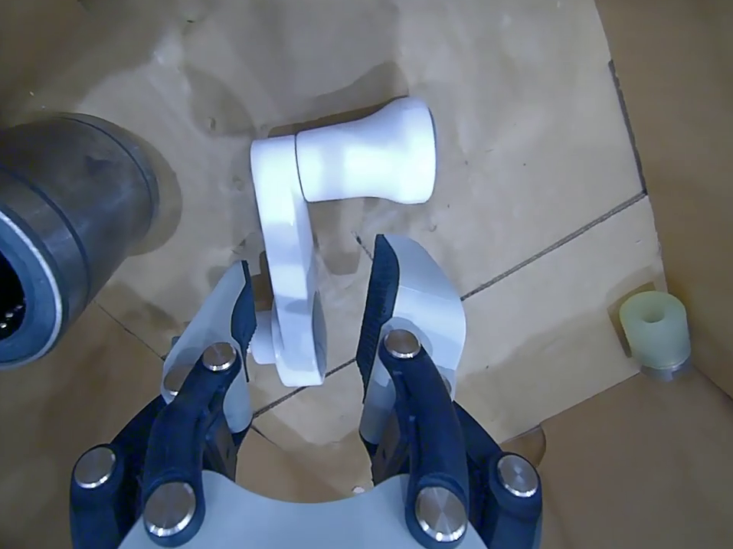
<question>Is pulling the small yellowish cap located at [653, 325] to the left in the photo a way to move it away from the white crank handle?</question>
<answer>no</answer>
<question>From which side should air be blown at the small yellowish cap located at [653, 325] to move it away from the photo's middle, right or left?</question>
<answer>left</answer>
